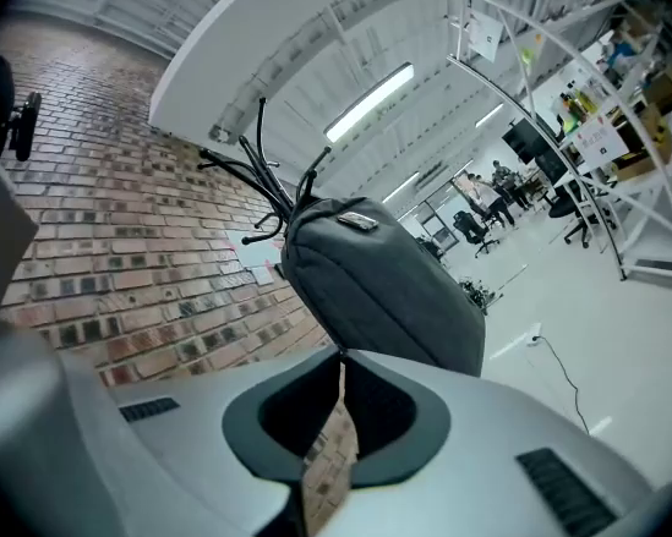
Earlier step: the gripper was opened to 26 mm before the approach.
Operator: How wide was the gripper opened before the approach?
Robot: 26 mm
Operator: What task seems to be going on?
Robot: Handling a backpack at a coat rack
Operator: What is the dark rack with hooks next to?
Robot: A brick wall
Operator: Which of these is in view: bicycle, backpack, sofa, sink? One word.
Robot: Backpack
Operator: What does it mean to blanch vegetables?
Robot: Boil briefly, then cool in ice water
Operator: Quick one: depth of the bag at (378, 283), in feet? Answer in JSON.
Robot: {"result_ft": 0.8}
